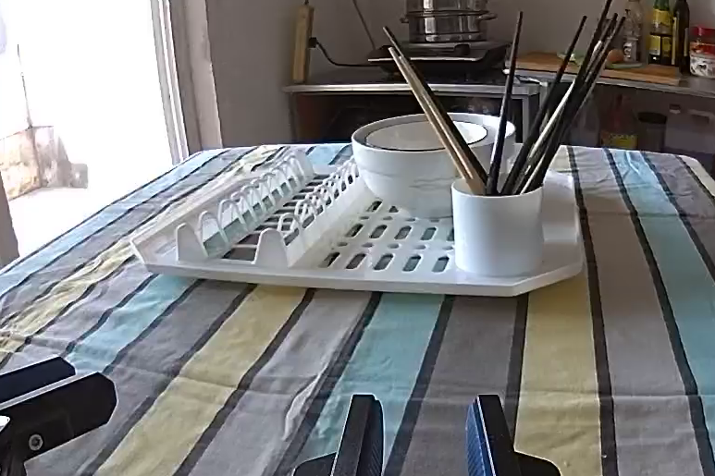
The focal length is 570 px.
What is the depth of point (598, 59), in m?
0.40
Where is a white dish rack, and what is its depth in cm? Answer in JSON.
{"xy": [328, 249], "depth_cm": 47.9}
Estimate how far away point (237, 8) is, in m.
1.34
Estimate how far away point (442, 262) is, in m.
0.45
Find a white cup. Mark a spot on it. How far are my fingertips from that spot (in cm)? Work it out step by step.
Where the fingertips would meet: pixel (424, 428), depth ≈ 12.9 cm
White cup: pixel (498, 232), depth ≈ 39.3 cm
Forward = object depth - fingertip depth = 39.3 - 12.9 = 26.4 cm
Right of the fingertips ≈ 5.3 cm
Down from the fingertips ≈ -6.3 cm
Total distance = √(forward² + right² + down²) = √(26.4² + 5.3² + (-6.3)²) = 27.7 cm
